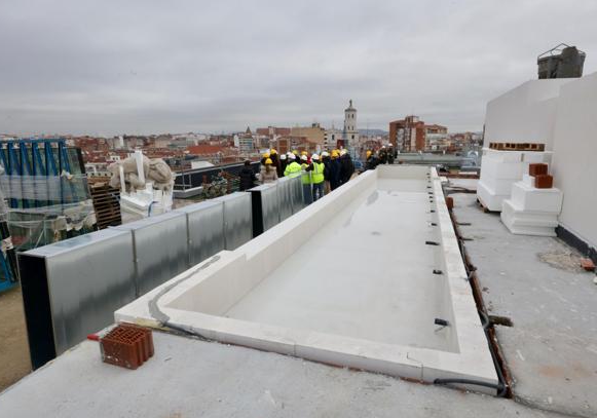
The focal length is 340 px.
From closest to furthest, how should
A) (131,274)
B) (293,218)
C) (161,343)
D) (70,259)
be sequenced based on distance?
(161,343) → (70,259) → (131,274) → (293,218)

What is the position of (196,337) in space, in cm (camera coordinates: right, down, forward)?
(-70, 88, 240)

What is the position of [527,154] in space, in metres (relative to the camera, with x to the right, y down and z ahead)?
(4.07, -0.97, 5.95)

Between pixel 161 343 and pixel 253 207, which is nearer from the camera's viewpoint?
pixel 161 343

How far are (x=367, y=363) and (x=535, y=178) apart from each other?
4.86 metres

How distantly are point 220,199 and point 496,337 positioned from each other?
4.18 metres

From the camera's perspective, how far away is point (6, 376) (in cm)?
467

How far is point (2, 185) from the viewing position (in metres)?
7.43

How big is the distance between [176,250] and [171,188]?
3.64 meters

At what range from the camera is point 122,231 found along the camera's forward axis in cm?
351

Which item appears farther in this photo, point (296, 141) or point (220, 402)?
point (296, 141)

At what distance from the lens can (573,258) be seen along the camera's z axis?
14.0ft

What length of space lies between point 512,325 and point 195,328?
8.29ft

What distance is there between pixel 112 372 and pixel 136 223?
2.11 m

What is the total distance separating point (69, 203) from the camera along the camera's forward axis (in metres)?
8.17

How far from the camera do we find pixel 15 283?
752 cm

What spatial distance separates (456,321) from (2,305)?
8.10 metres

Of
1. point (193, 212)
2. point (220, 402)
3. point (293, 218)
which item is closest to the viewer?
point (220, 402)

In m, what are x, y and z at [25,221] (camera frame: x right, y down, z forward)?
(-5.98, 0.26, 7.63)

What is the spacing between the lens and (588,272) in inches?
152

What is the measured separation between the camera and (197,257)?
15.7ft

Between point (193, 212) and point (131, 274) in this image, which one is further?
point (193, 212)

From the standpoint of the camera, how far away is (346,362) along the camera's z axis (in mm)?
2069
